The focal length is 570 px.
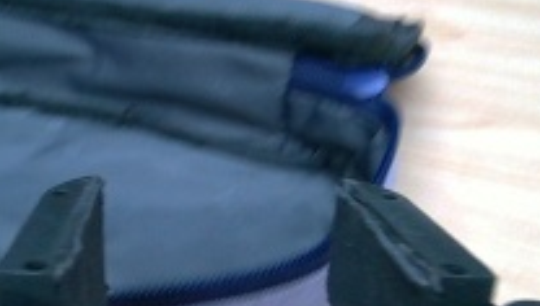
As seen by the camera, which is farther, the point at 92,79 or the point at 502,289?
the point at 92,79

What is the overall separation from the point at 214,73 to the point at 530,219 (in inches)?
4.56

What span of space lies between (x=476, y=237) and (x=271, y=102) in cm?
8.0

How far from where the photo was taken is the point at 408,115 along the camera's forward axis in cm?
23.8

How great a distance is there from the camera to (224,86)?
20.5cm

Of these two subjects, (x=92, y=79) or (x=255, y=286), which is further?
(x=92, y=79)

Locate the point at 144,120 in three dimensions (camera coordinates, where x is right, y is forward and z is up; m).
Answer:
(-0.048, 0.213, 0.012)

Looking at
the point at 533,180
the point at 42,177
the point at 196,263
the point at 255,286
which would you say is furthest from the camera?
the point at 533,180

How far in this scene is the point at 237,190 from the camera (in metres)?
0.192

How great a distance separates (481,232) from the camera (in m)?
0.194

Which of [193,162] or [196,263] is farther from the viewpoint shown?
[193,162]

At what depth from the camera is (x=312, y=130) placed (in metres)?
0.202

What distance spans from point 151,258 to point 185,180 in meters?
0.036

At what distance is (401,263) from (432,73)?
0.192m

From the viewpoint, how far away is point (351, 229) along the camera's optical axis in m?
0.093

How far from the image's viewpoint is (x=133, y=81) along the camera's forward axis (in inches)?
8.40

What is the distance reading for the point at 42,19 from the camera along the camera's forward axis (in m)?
0.216

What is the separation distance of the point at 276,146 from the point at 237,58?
3.4 cm

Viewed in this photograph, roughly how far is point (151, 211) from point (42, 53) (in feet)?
0.281

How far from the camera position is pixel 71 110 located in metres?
0.217

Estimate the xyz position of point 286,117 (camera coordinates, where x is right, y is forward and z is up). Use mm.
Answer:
(5, 204, 12)

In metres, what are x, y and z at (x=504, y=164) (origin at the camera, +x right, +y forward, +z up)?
(0.082, 0.219, -0.005)

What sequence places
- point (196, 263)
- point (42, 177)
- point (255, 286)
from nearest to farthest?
point (255, 286) < point (196, 263) < point (42, 177)
